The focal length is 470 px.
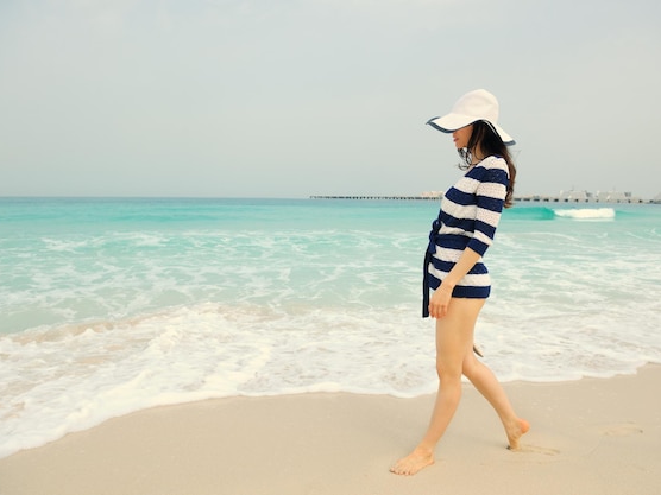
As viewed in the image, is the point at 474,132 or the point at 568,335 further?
the point at 568,335

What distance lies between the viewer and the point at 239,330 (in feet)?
17.3

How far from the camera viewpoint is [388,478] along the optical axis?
2347mm

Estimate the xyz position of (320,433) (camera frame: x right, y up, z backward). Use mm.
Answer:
(-60, -1127, -2836)

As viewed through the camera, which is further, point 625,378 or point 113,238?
point 113,238

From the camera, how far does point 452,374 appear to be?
238 cm

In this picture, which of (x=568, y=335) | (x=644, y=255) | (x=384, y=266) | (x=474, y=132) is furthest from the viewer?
(x=644, y=255)

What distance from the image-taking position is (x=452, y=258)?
7.39 ft

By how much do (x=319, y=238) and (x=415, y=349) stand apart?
1204cm

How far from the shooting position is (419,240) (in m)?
15.9

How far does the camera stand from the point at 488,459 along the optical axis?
2.50 m

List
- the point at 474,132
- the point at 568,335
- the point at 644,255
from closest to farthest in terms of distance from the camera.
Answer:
the point at 474,132, the point at 568,335, the point at 644,255

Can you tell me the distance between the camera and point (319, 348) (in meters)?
4.57

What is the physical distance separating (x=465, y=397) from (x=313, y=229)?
56.2 feet

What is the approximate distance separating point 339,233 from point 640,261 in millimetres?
10355

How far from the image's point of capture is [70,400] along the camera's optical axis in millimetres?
3345

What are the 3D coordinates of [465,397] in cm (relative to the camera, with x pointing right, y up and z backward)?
(97, -108, -336)

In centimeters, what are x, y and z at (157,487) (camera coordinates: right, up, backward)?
(-84, -117, -231)

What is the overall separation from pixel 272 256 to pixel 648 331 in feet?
26.4

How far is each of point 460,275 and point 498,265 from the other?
8522 millimetres

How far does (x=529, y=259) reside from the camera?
11.1 metres

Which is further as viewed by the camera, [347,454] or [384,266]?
[384,266]

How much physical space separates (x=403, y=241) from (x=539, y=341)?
10859 millimetres
